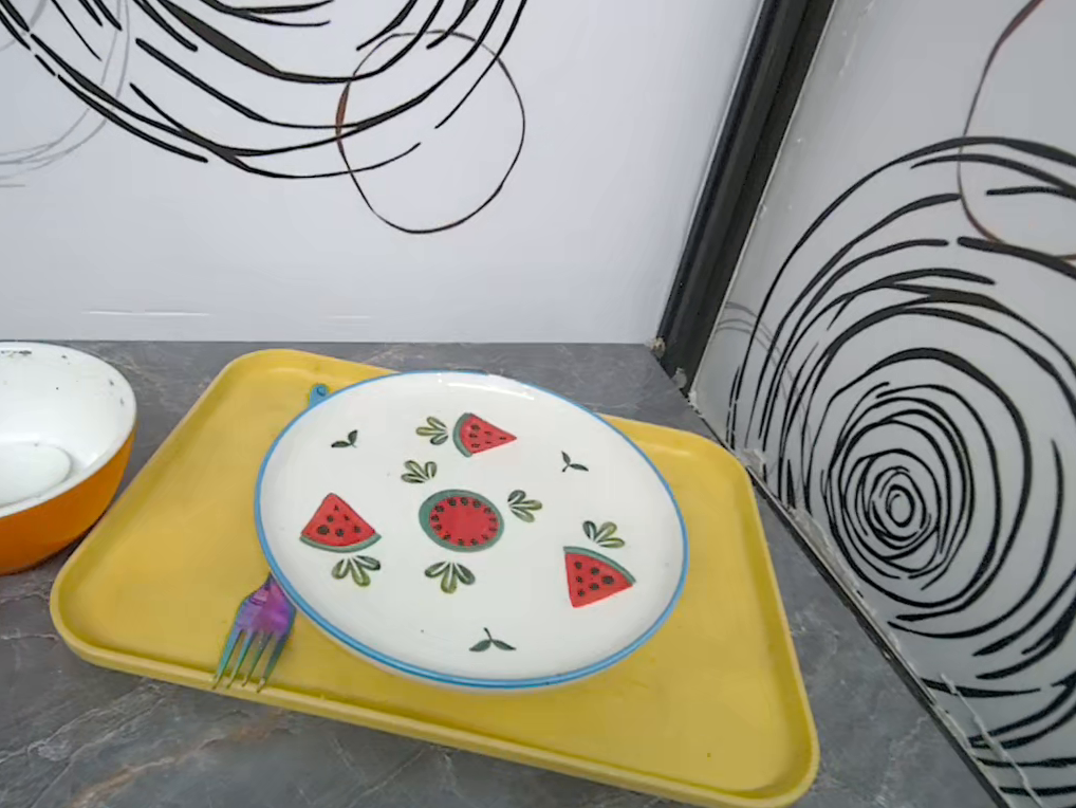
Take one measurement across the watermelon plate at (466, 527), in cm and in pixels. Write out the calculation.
Actual span ≈ 20.1 cm
Opposite edges: (255, 503), (687, 557)
Apparent span = √((687 − 255)² + (557 − 503)²) = 435 px
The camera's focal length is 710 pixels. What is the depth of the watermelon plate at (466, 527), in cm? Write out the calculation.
Distance from the camera = focal length × actual span / apparent span = 710 × 20.1 / 435 = 32.8 cm
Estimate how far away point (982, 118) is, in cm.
34.6
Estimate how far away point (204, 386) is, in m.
0.43
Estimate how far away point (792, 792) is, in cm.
25.8
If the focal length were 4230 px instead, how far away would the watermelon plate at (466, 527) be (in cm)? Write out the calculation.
Distance from the camera = focal length × actual span / apparent span = 4230 × 20.1 / 435 = 195.5 cm
